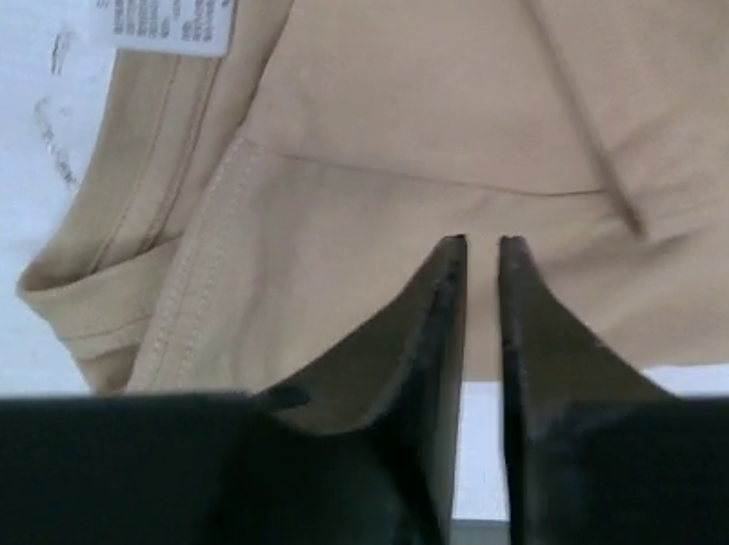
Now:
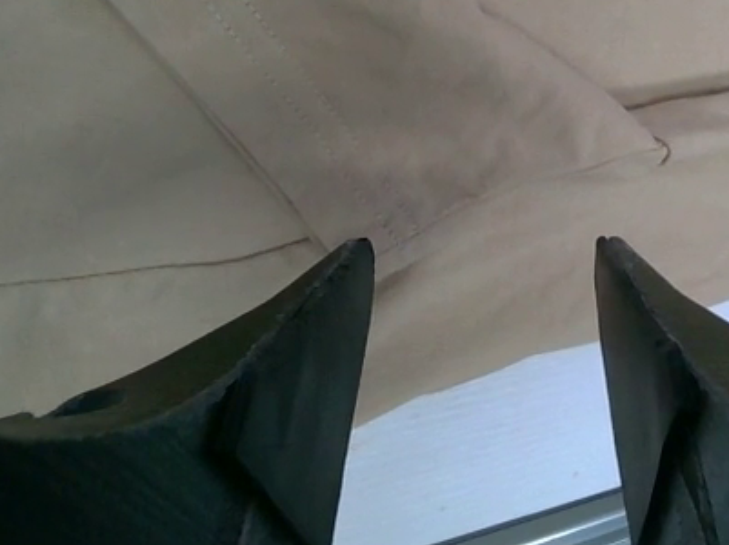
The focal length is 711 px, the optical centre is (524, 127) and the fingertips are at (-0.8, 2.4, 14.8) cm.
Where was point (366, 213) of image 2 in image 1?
[665, 175]
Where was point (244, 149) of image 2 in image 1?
[578, 97]
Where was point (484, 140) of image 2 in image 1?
out of view
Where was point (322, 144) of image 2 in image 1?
[640, 106]
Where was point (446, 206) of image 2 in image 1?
out of view
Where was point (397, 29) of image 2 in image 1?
out of view
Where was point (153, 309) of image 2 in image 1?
[470, 221]
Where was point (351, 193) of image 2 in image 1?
[656, 154]
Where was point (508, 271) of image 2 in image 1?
out of view
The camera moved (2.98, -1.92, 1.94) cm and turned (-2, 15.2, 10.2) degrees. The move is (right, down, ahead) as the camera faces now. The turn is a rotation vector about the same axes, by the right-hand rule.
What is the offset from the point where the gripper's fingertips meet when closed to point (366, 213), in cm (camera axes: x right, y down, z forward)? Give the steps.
Match in image 1: (665, 175)
Lens distortion: small
With the camera's turn undone = (665, 175) rotated by (2, -15.2, -10.2) degrees = (479, 141)
Shift in x = 479 − 366 = 113 px
Pixels from centre = 479 − 524 = -45 px
Depth = (focal length × move right − pixels from centre × move ahead) ÷ shift = (711 × 2.98 − (-45) × 1.94) ÷ 113 = (2118.78 − (-87.3)) ÷ 113 = 2206.08 ÷ 113 = 19.5 cm
Right of the camera = (x − centre x) × depth ÷ focal length = (366 − 524) × 19.5 ÷ 711 = -4.3 cm
Down from the camera = (y − centre y) × depth ÷ focal length = (213 − 127) × 19.5 ÷ 711 = 2.4 cm
From the fingertips = (right, down, depth) − fingertips = (-4.3, 2.4, 19.5) − (-0.8, 2.4, 14.8) = (-3.5, 0.0, 4.7) cm
Between the fingers? no
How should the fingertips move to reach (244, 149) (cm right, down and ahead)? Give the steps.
Match in image 1: (578, 97)
Lens distortion: small
With the camera's turn undone = (578, 97) rotated by (2, -15.2, -10.2) degrees = (380, 79)
Shift in x = 380 − 244 = 136 px
Pixels from centre = 380 − 524 = -144 px
Depth = (focal length × move right − pixels from centre × move ahead) ÷ shift = (711 × 2.98 − (-144) × 1.94) ÷ 136 = (2118.78 − (-279.36)) ÷ 136 = 2398.14 ÷ 136 = 17.6 cm
Right of the camera = (x − centre x) × depth ÷ focal length = (244 − 524) × 17.6 ÷ 711 = -6.9 cm
Down from the camera = (y − centre y) × depth ÷ focal length = (149 − 127) × 17.6 ÷ 711 = 0.5 cm
From the fingertips = (right, down, depth) − fingertips = (-6.9, 0.5, 17.6) − (-0.8, 2.4, 14.8) = (-6.1, -1.9, 2.8) cm
Between the fingers? no
